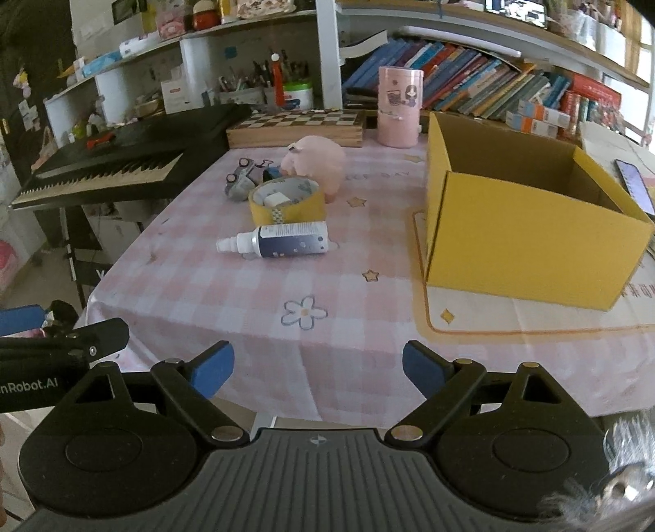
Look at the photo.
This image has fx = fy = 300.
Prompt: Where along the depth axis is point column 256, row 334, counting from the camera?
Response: Its depth is about 10.0 in.

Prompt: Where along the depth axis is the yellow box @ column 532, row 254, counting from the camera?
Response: Its depth is about 8.7 in.

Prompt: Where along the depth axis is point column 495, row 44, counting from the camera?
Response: Its depth is about 19.4 in.

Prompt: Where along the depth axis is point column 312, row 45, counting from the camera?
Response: Its depth is about 29.8 in.

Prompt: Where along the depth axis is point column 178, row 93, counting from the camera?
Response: Its depth is about 30.0 in.

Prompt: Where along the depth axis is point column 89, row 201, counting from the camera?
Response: Its depth is about 22.7 in.

